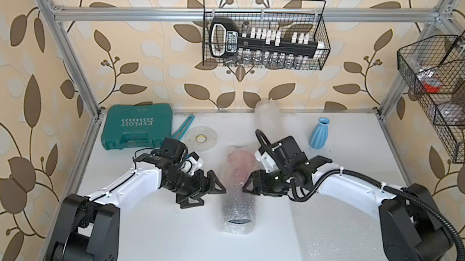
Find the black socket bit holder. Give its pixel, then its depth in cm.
(226, 38), 85.7 cm
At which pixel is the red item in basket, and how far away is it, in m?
(432, 90), 0.830 m
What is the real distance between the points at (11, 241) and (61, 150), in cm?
32.5
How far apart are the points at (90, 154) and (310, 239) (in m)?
0.811
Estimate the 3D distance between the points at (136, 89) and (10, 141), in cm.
49.5
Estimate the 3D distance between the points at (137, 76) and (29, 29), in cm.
36.2
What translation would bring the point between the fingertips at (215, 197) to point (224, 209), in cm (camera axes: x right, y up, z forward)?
2.7, -3.1, -1.9
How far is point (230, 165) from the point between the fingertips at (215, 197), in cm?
13.3
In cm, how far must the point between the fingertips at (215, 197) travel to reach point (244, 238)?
15.7
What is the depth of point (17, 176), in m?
0.805
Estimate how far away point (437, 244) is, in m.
0.485
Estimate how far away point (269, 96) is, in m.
1.209
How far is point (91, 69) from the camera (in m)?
1.117
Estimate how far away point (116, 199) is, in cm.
51.5
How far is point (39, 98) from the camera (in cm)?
91.5
